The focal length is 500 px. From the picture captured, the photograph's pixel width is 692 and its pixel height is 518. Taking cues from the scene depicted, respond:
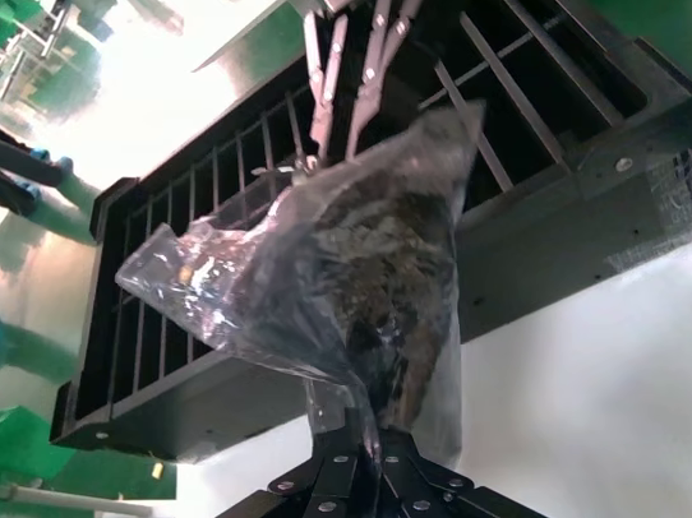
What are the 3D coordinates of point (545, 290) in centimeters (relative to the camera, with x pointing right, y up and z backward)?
(16.0, -2.5, -40.9)

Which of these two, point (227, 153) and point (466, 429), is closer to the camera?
point (466, 429)

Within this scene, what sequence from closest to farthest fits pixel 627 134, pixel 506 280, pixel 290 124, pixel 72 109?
pixel 627 134
pixel 506 280
pixel 290 124
pixel 72 109

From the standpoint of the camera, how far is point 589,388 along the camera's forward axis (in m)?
0.39

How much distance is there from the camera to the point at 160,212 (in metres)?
0.62

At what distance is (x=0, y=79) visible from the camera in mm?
5794

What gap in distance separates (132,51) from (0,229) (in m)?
1.68

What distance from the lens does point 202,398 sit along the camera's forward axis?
0.44m

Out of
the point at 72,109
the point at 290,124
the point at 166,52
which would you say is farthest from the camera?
the point at 72,109

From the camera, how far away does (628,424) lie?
14.50 inches

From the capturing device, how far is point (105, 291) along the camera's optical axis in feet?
1.90

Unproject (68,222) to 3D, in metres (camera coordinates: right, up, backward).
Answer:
(-1.675, 0.219, -2.931)

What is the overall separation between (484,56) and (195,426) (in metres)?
0.43

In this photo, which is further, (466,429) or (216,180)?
(216,180)

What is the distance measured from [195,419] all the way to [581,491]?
328mm

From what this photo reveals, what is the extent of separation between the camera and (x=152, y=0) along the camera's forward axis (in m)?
4.19

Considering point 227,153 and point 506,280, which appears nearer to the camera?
point 506,280

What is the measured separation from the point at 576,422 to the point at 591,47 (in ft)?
0.89

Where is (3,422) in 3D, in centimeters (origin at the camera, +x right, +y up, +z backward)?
(-70.0, -33.5, -99.6)

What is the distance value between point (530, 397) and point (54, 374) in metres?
2.37

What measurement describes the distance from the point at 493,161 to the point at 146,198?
1.513 feet

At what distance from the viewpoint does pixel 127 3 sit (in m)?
4.61

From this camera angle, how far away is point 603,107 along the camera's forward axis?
0.33 meters
